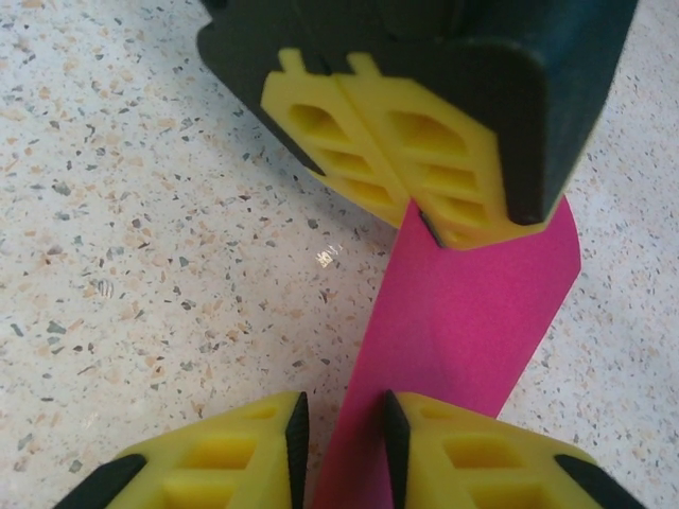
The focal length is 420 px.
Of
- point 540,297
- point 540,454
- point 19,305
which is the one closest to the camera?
point 540,454

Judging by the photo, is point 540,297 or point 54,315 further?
point 540,297

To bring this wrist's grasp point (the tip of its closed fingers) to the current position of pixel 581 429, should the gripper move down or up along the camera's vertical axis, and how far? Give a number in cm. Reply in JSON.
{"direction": "down", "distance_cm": 2.6}

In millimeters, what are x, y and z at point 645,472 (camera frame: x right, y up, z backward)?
(111, -78, -149)

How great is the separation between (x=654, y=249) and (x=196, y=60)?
0.22 meters

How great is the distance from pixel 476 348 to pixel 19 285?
0.413 feet

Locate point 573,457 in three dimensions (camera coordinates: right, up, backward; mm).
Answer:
(35, -30, -61)

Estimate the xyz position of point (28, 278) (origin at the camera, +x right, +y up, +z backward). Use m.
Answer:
(-0.076, -0.005, -0.100)

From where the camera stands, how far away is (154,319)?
107 mm

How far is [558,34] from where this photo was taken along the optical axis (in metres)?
0.04

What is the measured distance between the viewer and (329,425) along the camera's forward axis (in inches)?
4.48

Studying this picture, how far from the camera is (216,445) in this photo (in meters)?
0.07

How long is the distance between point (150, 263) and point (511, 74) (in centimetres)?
10.1

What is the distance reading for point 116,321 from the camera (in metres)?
0.10

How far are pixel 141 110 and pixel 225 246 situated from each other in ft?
0.17

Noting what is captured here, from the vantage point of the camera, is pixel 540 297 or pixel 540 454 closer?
pixel 540 454

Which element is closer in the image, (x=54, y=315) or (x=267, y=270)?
(x=54, y=315)

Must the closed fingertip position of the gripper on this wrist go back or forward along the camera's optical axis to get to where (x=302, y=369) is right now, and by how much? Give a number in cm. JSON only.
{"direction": "forward", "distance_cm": 2.4}

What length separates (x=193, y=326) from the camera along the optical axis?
110 millimetres

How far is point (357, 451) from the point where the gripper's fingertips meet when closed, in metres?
0.009

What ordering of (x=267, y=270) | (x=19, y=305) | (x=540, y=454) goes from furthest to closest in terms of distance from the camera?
(x=267, y=270)
(x=19, y=305)
(x=540, y=454)

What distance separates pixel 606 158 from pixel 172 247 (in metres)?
0.22

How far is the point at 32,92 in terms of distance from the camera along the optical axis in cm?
11.7

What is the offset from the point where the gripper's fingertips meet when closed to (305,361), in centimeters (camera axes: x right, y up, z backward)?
(-1.2, 0.6, -2.5)

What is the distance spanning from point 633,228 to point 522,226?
0.575 feet

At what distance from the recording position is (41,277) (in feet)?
0.33

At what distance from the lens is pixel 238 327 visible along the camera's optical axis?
0.11 m
